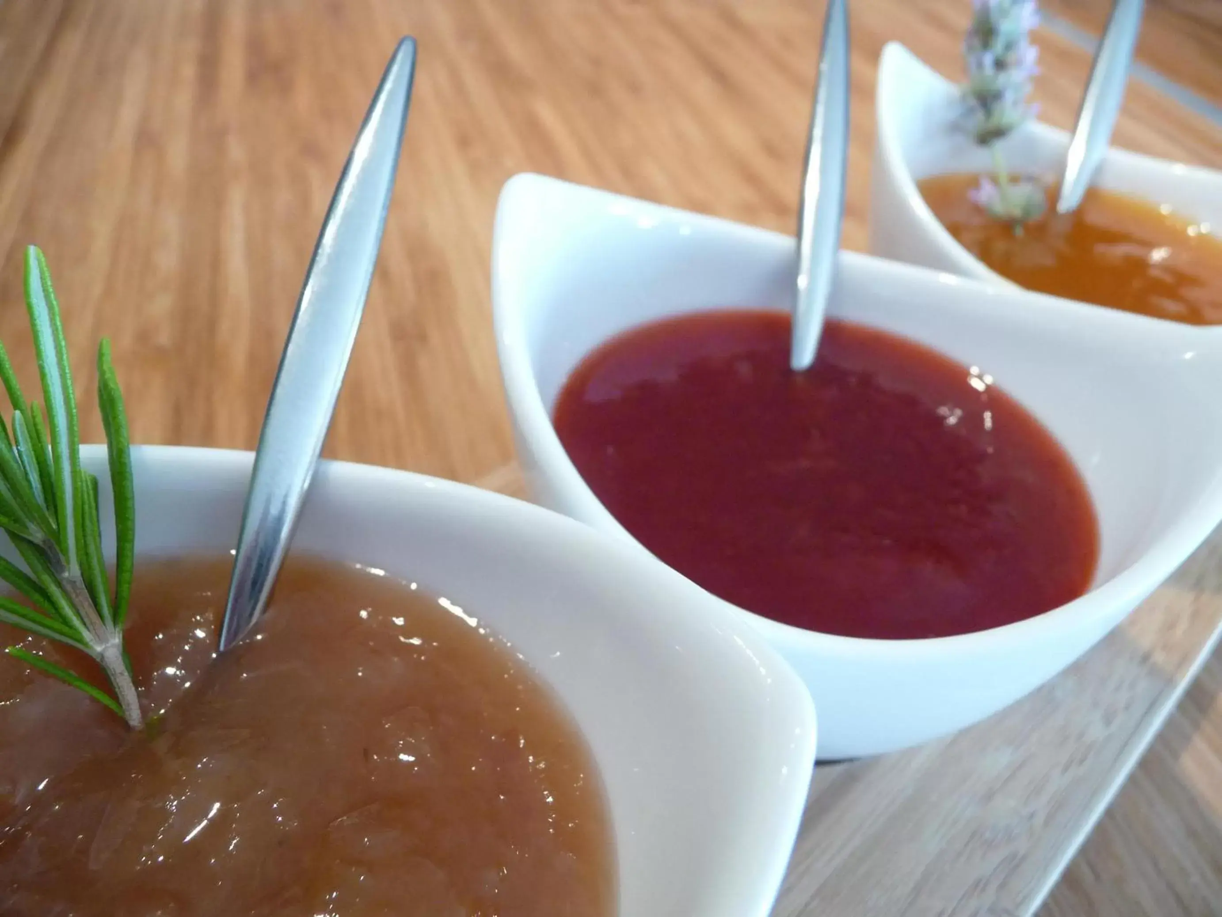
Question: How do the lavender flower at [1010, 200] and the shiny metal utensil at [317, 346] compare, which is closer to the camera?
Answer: The closer one is the shiny metal utensil.

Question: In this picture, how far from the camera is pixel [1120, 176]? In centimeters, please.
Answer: I'd say 25.2 cm.

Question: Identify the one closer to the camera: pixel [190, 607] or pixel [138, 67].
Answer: That would be pixel [190, 607].

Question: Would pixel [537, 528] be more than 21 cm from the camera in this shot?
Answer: no

